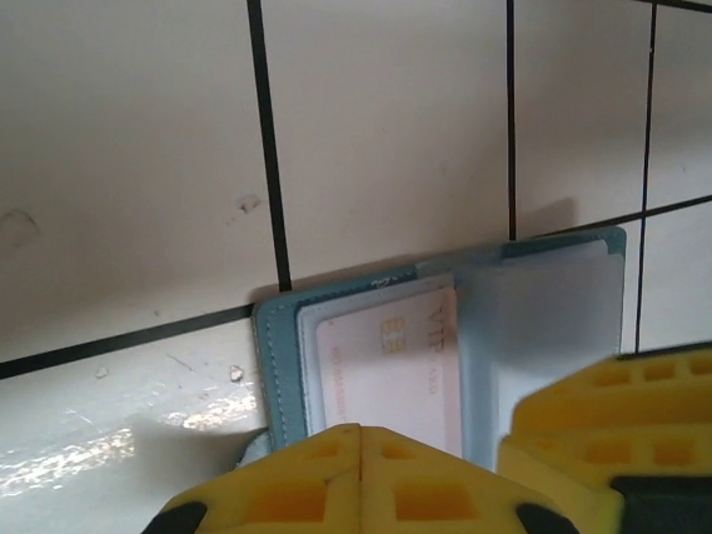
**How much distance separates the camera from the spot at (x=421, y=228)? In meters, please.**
I'd estimate 0.171 m.

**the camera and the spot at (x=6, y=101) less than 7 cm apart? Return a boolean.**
false

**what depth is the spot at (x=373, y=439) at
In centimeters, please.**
Approximately 8.3 cm.

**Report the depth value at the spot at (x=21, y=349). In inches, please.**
Roughly 4.4 in from the viewpoint.

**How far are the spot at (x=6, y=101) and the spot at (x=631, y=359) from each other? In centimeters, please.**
~17.0 cm

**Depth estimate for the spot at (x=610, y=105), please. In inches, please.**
The camera is 8.7 in from the spot at (x=610, y=105).

